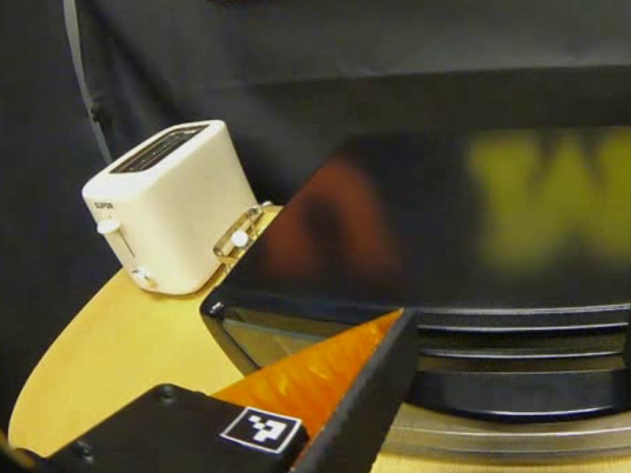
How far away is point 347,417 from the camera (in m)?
0.097

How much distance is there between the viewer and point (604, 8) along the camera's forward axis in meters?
0.354

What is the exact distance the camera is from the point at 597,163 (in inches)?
7.66

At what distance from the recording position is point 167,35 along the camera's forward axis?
60.7cm

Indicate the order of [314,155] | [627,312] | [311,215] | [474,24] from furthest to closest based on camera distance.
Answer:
[314,155], [474,24], [311,215], [627,312]

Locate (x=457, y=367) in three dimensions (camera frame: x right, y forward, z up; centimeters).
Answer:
(4.6, 15.1, -5.6)

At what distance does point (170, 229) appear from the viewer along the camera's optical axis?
17.58 inches

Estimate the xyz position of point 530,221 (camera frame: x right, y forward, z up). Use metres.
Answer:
(0.092, 0.173, 0.006)

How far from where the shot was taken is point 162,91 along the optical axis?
26.32 inches

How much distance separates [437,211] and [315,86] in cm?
42.1

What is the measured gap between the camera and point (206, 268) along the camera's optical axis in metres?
0.498

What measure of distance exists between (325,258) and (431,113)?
40.1cm

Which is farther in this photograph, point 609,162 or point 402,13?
point 402,13

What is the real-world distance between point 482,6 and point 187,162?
0.391 meters

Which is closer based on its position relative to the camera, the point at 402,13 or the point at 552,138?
the point at 552,138

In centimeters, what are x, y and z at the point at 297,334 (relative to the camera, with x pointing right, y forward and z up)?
(-1.0, 17.1, -4.3)

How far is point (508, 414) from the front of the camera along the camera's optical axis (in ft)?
0.462

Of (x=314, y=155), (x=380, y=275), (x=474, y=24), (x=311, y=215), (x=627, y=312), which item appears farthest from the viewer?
(x=314, y=155)

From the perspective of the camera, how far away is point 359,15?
0.482 metres

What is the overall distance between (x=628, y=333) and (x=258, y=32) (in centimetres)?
58.4

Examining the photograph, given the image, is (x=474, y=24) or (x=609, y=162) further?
(x=474, y=24)

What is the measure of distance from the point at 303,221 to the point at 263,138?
0.448 metres

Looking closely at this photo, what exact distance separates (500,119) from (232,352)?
1.478ft
